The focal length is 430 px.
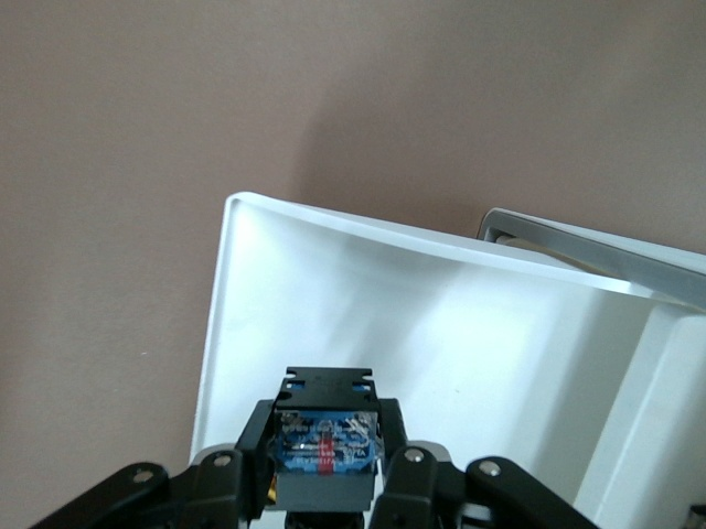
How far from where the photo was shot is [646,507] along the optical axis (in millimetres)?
178

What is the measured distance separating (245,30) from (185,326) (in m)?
0.185

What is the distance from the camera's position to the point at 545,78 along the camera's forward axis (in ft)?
0.875

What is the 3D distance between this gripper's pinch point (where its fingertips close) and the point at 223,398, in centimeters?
6.7

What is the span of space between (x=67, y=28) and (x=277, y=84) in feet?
0.371

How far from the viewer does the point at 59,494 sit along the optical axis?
30.3 centimetres

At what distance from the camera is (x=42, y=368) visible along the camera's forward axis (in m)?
0.277

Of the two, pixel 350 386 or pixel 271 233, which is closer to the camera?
pixel 350 386

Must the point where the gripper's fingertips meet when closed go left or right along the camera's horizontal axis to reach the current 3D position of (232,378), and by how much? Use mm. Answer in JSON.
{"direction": "left", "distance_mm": 49}

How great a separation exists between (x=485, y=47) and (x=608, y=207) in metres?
0.140

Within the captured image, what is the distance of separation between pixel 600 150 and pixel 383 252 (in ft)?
0.561

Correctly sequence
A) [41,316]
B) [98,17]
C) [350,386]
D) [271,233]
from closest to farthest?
[350,386] < [271,233] < [98,17] < [41,316]

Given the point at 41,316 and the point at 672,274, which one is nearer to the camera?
the point at 672,274

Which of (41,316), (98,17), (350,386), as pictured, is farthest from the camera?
(41,316)

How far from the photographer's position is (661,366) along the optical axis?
0.535ft

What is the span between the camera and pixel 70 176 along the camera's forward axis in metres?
0.248

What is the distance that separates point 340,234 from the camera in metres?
0.227

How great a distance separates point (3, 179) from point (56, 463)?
0.644ft

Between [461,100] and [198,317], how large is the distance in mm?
219

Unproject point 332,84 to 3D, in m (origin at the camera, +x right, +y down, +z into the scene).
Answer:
(-0.014, -0.108, 0.252)

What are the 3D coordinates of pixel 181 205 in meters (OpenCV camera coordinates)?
(-0.107, -0.037, 0.261)

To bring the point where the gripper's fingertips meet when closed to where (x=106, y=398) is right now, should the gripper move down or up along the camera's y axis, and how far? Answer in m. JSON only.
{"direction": "down", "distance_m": 0.030}

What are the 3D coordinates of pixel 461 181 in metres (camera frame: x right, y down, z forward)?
(0.069, -0.055, 0.278)

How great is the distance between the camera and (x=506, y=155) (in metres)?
0.278

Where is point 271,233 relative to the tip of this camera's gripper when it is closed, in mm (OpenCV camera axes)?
(-28, -75, 35)

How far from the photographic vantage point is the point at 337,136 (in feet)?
0.855
